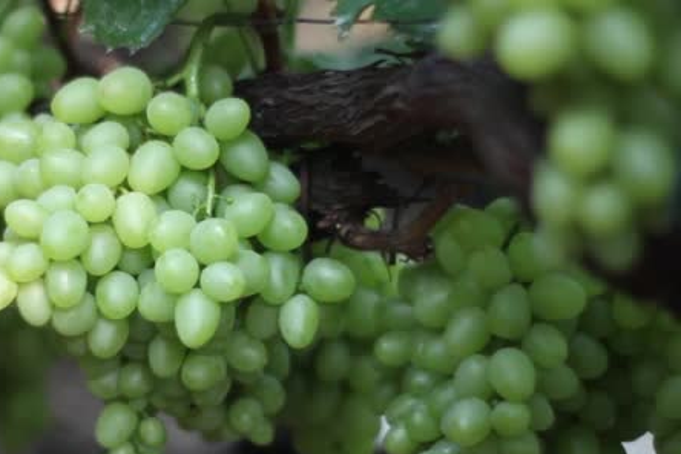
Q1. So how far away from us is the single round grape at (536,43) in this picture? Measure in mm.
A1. That's 420 mm.

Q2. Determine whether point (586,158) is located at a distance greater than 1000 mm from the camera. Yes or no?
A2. No.

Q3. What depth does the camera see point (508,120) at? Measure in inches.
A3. About 18.3 in.

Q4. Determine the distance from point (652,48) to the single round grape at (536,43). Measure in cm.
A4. Best guess: 3.0 cm.

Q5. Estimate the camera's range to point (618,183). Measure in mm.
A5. Close to 424 mm.

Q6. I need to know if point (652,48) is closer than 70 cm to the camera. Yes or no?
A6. Yes.

